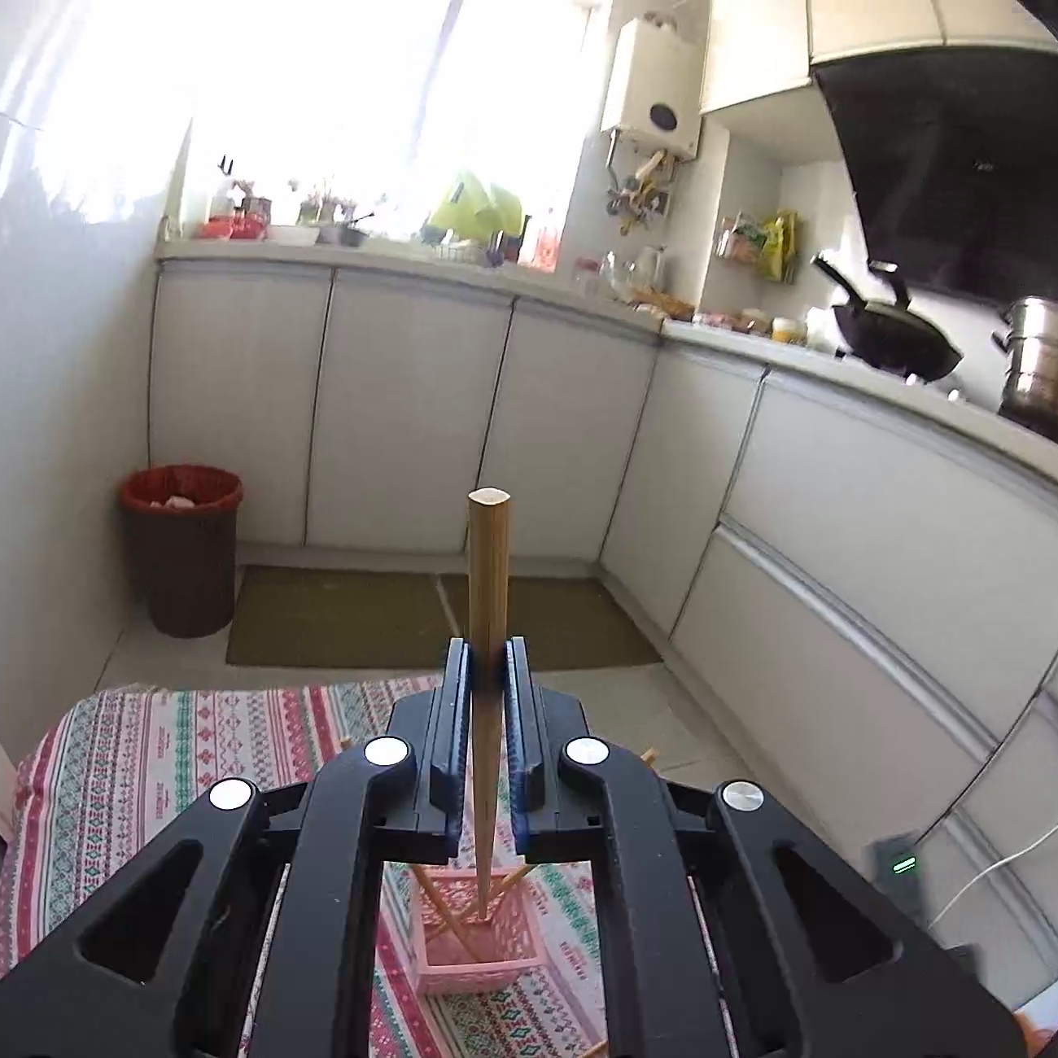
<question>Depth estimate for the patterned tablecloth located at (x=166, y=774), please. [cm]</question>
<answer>Roughly 36.9 centimetres.</answer>
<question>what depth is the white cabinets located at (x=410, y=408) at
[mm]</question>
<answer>Looks like 1109 millimetres.</answer>
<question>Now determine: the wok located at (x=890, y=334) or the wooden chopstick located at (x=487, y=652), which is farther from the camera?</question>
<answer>The wok is further.</answer>
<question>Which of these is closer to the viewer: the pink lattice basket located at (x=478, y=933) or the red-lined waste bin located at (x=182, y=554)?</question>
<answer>That would be the pink lattice basket.</answer>
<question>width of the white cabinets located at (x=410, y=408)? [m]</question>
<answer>0.399 metres wide.</answer>
